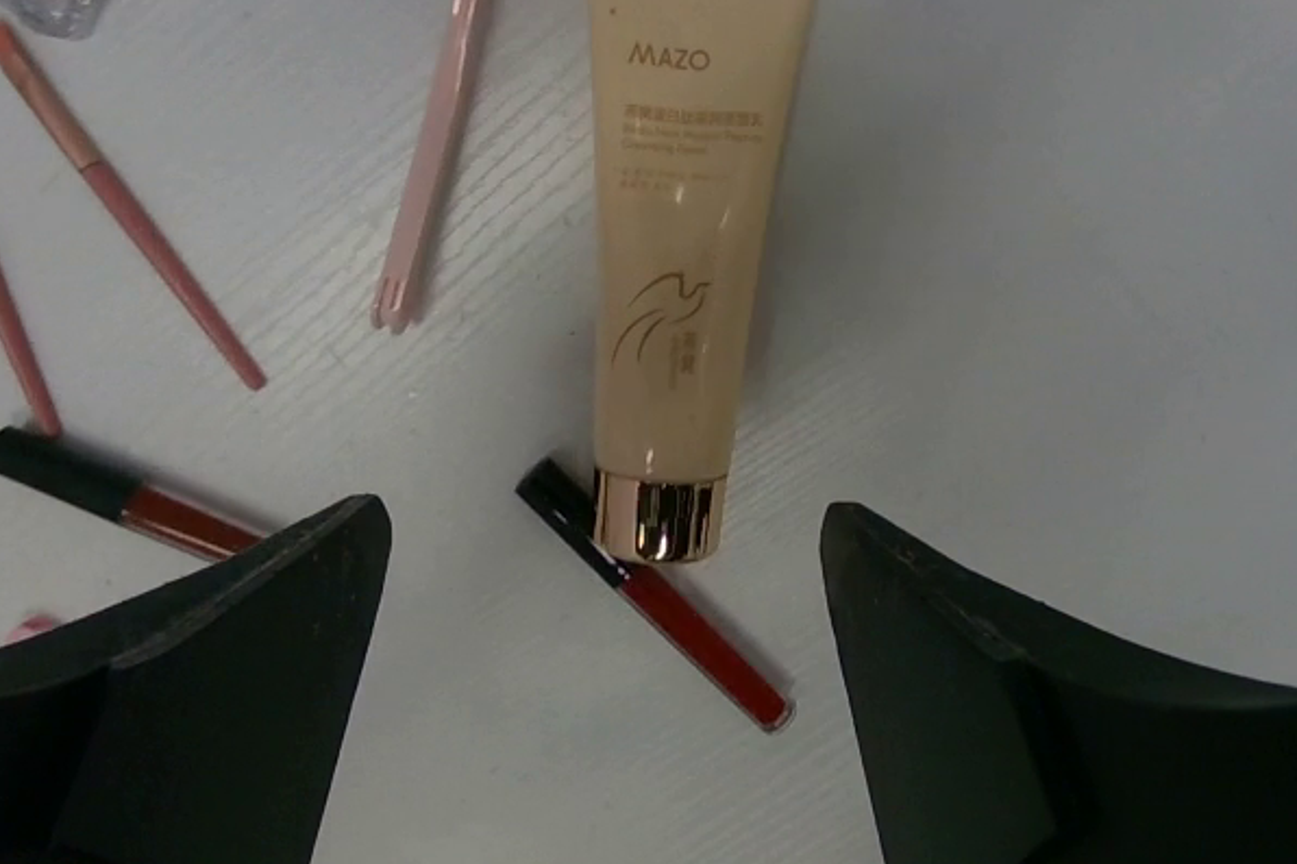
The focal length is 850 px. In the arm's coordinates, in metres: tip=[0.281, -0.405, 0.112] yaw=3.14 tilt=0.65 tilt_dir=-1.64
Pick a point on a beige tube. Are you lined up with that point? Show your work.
Beige tube: at (699, 25)
Spot straight below the gripper: (601, 438)
Gap right in the image: about 0.023 m
Gap up in the image: about 0.095 m
Image right, in the arm's axes = (cos(yaw), sin(yaw)) = (cos(3.14), sin(3.14)) = (-1.000, 0.002)
Image up, in the arm's axes = (-sin(yaw), cos(yaw)) = (-0.002, -1.000)
Move = gap right * image right + gap up * image up = 0.023 * (-1.000, 0.002) + 0.095 * (-0.002, -1.000) = (-0.023, -0.095) m
Goal = tip + move = (0.281, -0.405) + (-0.023, -0.095) = (0.258, -0.500) m
Distance to move = sqrt((-0.023)^2 + (-0.095)^2) = 0.098 m
Lined up (within 0.02 m)? 0.098 >= 0.02, so no
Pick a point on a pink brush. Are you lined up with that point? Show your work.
Pink brush: at (399, 286)
Spot straight below the gripper: (601, 438)
Gap right in the image: about -0.050 m
Gap up in the image: about 0.035 m
Image right, in the arm's axes = (cos(yaw), sin(yaw)) = (cos(3.14), sin(3.14)) = (-1.000, 0.002)
Image up, in the arm's axes = (-sin(yaw), cos(yaw)) = (-0.002, -1.000)
Move = gap right * image right + gap up * image up = -0.050 * (-1.000, 0.002) + 0.035 * (-0.002, -1.000) = (0.050, -0.035) m
Goal = tip + move = (0.281, -0.405) + (0.050, -0.035) = (0.331, -0.440) m
Distance to move = sqrt(0.050^2 + (-0.035)^2) = 0.061 m
Lined up (within 0.02 m)? 0.061 >= 0.02, so no
